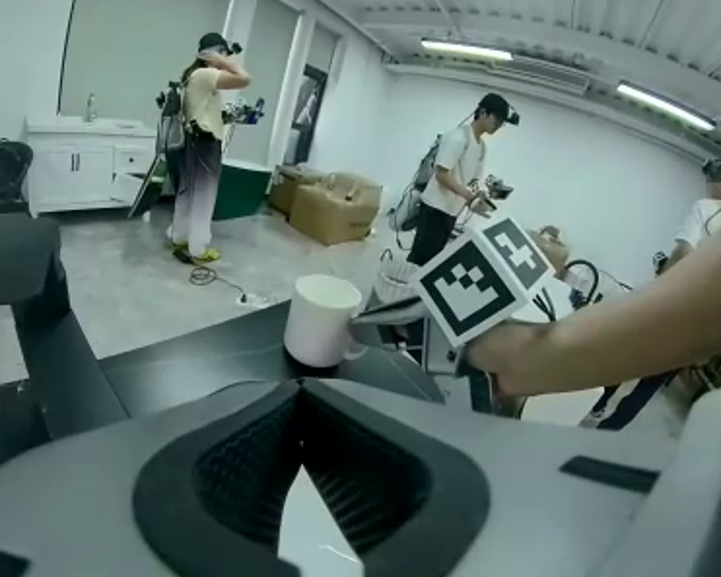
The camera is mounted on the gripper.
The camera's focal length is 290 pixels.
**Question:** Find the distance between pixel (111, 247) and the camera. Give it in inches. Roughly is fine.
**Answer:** About 61 in.

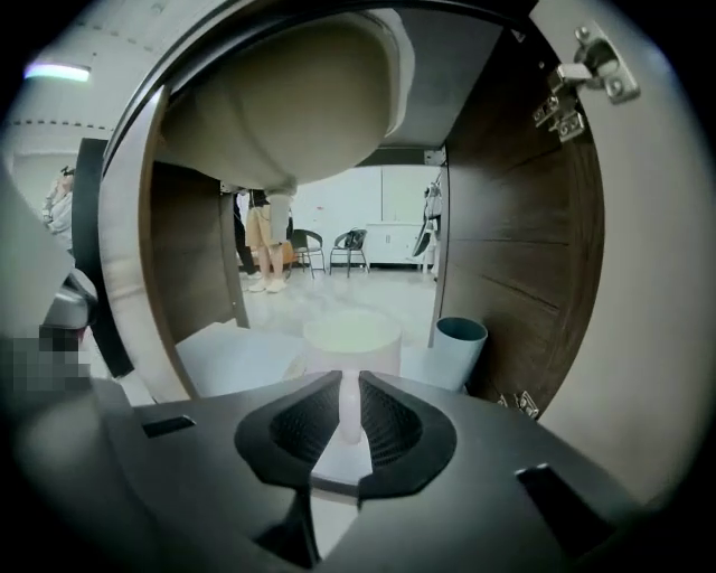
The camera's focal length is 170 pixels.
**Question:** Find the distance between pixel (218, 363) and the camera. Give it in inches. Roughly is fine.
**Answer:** About 12 in.

